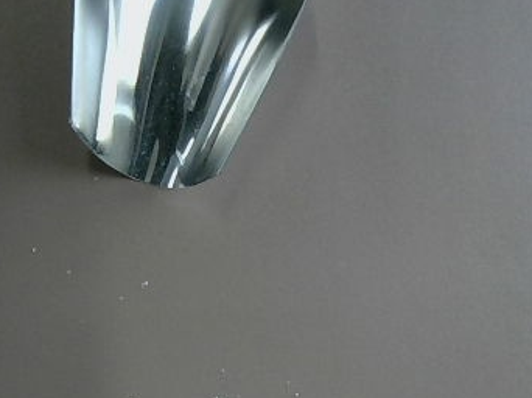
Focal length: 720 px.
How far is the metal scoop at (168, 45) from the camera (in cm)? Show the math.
Actual span ≈ 8.7 cm
Edges: (73, 42), (281, 49)
Span in the image = √((281 − 73)² + (49 − 42)²) = 208 px
Depth = focal length × actual span / span in the image = 720 × 8.7 / 208 = 30.1 cm
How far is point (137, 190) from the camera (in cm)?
33.1
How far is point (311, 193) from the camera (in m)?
0.336
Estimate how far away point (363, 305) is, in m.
0.340
